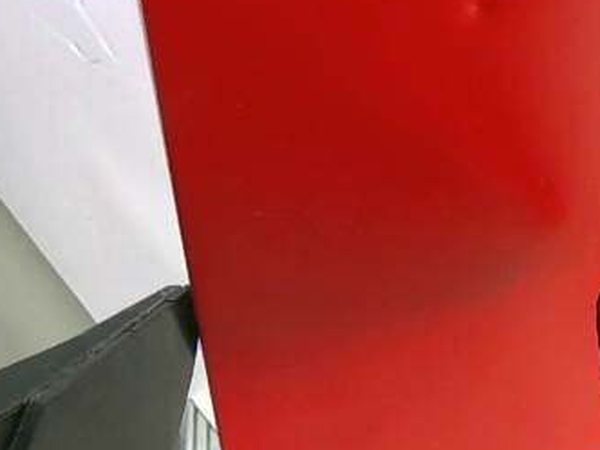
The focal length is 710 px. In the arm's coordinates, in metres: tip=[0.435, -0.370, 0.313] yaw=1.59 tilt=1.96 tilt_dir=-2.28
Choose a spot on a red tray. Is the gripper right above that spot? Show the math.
Red tray: pixel (508, 42)
Where the gripper would land: (395, 298)
Error right in the picture ≈ -0.031 m, ignoring height (the point only appears right of the landing spot because of the viewpoint)
Error up in the picture ≈ -0.034 m, ignoring height (the point only appears above the landing spot because of the viewpoint)
Picture right, in the arm's axes = (cos(yaw), sin(yaw)) = (cos(1.59), sin(1.59)) = (-0.019, 1.000)
Picture up, in the arm's axes = (-sin(yaw), cos(yaw)) = (-1.000, -0.019)
Move = error right × picture right + error up × picture up = -0.031 × (-0.019, 1.000) + (-0.034) × (-1.000, -0.019) = (0.035, -0.030) m
Goal = tip + move = (0.435, -0.370) + (0.035, -0.030) = (0.470, -0.400) m
Distance to move = √(0.035² + (-0.030)²) = 0.046 m
Lined up (within 0.02 m)? 0.046 ≥ 0.02, so no
